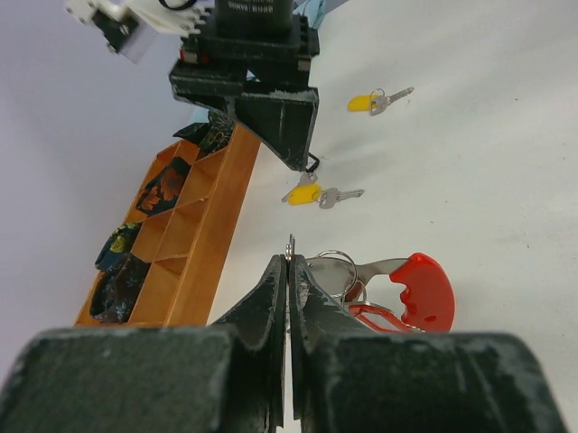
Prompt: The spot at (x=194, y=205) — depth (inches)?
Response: Around 19.0in

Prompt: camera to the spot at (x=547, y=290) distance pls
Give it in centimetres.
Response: Around 21.2cm

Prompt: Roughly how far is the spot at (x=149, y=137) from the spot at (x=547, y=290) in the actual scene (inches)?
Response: Around 27.0in

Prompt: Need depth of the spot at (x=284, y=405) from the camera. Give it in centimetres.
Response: Around 7.3cm

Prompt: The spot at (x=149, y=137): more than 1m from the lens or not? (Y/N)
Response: N

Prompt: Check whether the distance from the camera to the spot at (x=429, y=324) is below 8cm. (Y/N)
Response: N

